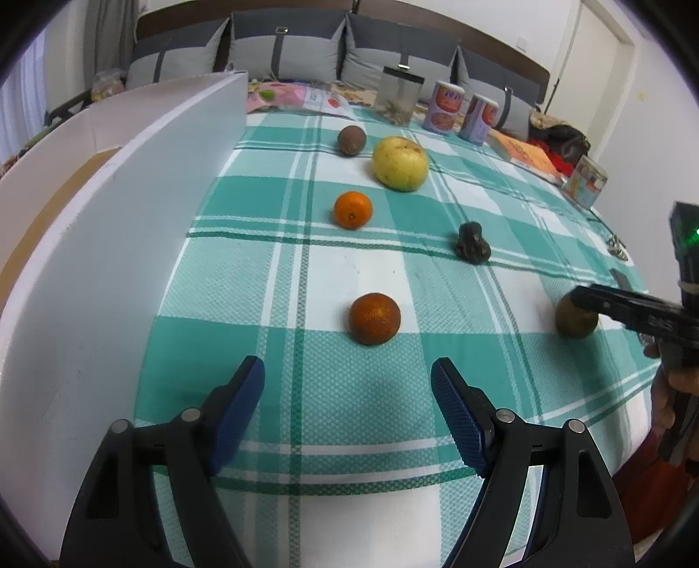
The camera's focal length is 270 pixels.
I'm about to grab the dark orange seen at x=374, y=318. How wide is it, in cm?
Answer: 3.2 cm
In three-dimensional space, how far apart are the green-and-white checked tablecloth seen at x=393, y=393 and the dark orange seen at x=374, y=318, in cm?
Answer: 4.6 cm
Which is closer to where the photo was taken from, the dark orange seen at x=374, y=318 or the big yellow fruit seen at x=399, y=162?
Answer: The dark orange
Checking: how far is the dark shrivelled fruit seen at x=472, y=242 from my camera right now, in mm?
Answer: 217 mm
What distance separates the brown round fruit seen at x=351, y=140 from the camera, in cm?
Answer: 30.5 cm
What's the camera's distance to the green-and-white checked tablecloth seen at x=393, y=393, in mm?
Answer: 149 mm
